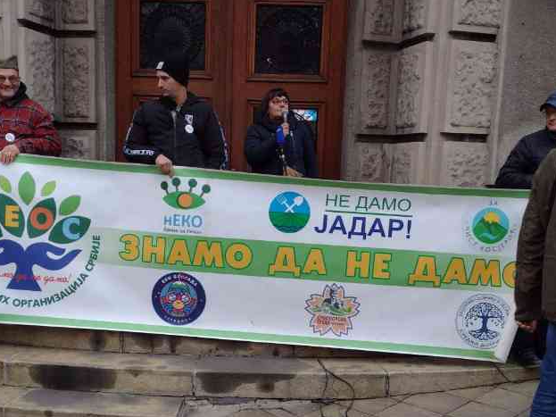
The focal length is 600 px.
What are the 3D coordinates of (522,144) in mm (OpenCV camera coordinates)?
(1889, -496, 4762)

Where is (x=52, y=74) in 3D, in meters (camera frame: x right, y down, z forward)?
(-2.16, -1.28, 5.63)

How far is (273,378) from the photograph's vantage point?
4.06 m

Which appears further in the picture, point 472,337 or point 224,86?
point 224,86

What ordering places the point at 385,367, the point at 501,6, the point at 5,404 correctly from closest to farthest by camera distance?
the point at 5,404, the point at 385,367, the point at 501,6

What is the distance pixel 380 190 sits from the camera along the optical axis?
428cm

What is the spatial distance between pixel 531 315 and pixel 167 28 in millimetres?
4417

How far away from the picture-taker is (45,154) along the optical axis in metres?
4.46

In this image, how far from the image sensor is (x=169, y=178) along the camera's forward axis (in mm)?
4178

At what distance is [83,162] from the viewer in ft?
13.6

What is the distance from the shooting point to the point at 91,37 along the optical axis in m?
5.82

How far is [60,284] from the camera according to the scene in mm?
4199

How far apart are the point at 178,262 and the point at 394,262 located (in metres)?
1.54

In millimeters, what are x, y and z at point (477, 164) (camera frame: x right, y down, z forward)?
(1783, -390, 5474)

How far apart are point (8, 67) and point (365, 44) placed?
3327mm

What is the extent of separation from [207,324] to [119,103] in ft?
9.22

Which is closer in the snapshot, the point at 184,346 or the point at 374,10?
the point at 184,346

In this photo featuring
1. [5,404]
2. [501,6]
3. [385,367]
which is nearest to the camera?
[5,404]

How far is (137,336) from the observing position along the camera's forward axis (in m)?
4.29

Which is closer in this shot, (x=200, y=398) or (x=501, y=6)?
(x=200, y=398)

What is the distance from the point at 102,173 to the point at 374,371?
237 centimetres

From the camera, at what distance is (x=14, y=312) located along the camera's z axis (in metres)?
4.21

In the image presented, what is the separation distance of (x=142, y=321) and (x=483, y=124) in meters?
3.42
